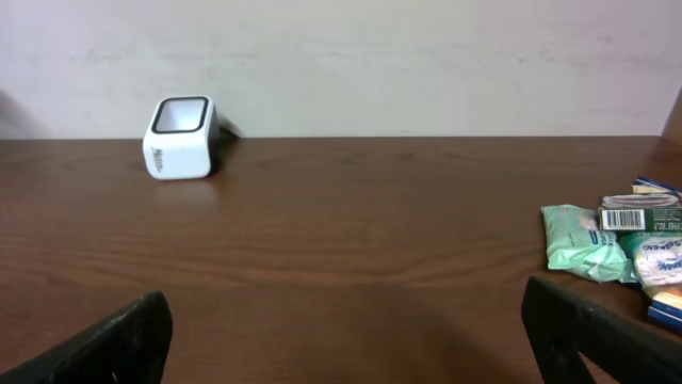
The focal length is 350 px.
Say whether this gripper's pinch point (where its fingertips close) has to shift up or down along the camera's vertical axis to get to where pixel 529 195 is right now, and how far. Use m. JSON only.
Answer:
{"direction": "up", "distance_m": 0.028}

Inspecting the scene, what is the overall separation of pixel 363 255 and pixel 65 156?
0.524 meters

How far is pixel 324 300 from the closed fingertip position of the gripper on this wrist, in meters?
0.223

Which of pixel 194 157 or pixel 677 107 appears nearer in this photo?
pixel 194 157

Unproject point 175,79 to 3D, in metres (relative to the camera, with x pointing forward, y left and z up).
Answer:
(0.543, 0.257, 0.175)

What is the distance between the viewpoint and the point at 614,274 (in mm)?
306

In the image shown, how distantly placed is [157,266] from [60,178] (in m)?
0.277

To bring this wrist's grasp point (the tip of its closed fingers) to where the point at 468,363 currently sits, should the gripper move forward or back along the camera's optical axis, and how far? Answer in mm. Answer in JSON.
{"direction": "forward", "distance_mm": 161}

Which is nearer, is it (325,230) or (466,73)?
(325,230)

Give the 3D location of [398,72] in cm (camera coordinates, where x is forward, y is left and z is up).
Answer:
(52.9, -9.2, 18.2)

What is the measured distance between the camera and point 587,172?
1.628 feet

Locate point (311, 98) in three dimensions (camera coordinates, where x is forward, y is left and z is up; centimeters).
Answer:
(54.9, 4.2, 14.6)

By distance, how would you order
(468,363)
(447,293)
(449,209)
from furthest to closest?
(449,209), (447,293), (468,363)

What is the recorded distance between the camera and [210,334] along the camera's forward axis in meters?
0.279

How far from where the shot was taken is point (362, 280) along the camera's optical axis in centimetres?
32.8

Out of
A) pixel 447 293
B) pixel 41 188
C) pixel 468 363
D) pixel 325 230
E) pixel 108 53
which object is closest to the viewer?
pixel 468 363

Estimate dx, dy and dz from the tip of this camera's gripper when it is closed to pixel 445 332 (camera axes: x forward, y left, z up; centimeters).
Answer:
(18.3, -8.7, -7.9)

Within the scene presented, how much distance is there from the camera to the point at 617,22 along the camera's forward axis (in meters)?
0.494

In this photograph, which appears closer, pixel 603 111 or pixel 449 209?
pixel 449 209

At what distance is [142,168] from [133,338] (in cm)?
51.4

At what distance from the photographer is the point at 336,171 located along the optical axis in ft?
1.670

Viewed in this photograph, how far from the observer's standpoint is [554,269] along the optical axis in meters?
0.333

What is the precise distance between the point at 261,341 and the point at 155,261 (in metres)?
0.156

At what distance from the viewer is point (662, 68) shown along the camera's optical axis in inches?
20.64

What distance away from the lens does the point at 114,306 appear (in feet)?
0.992

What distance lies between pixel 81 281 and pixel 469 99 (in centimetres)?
56.4

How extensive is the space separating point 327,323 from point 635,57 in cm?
60.1
